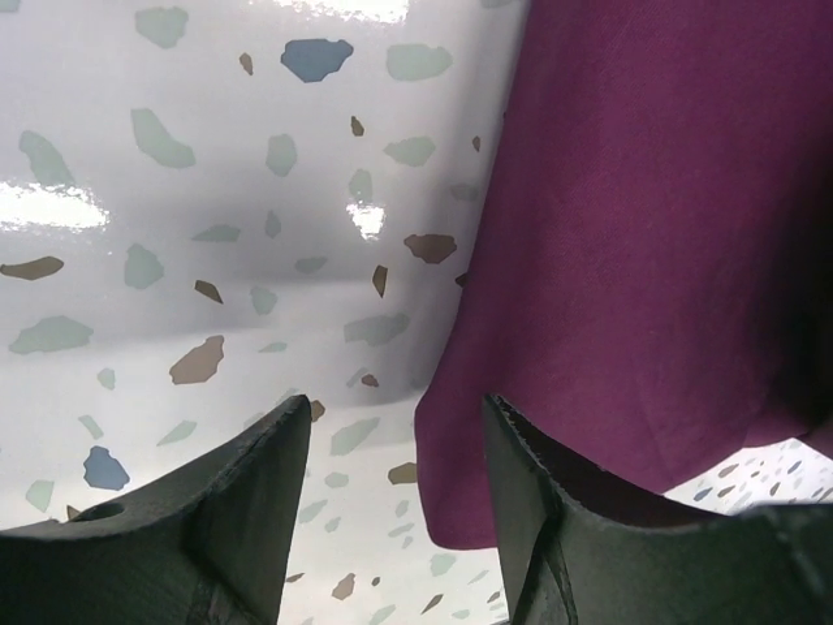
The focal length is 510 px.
Input: Should the hand be moved left or right to match up with the purple fabric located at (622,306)?
Output: right
Input: Suppose you drive the end effector forward by 8 centimetres. Would you still come up short of the purple fabric? Return a boolean.
Output: false
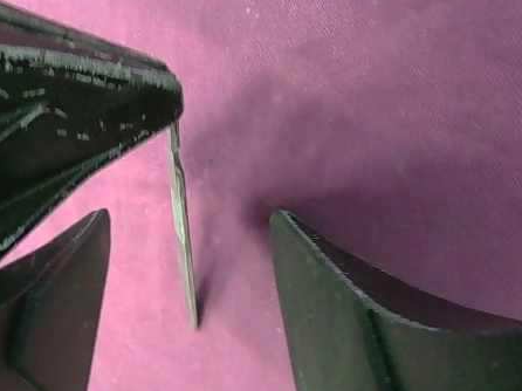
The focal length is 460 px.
Input: Suppose you drive the end effector forward by 4.6 centimetres. Would you still come up short of the thin silver metal instrument? Return a boolean.
Output: false
